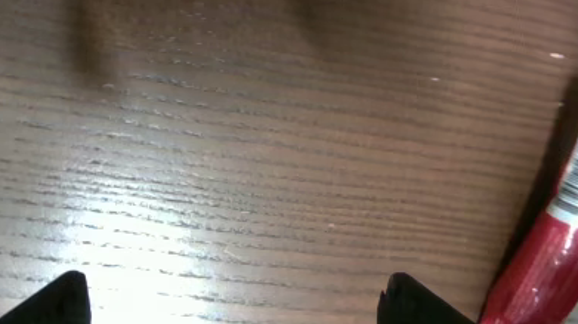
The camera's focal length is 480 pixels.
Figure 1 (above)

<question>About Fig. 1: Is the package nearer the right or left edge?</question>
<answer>Right</answer>
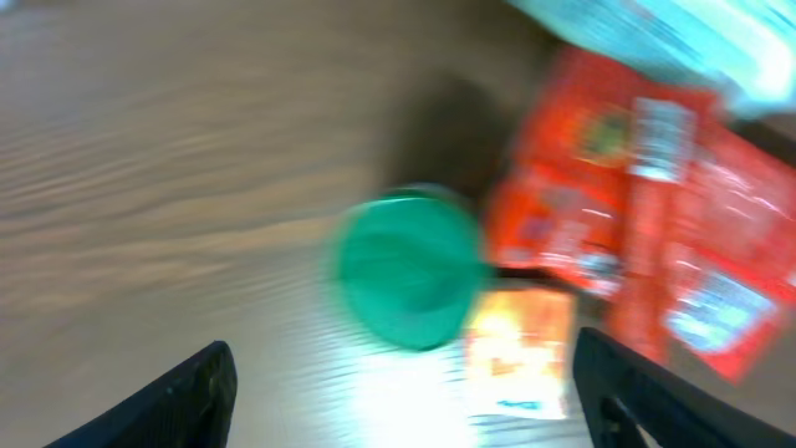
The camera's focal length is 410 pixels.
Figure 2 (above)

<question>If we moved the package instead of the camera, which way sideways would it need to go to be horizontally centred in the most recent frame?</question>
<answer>Left</answer>
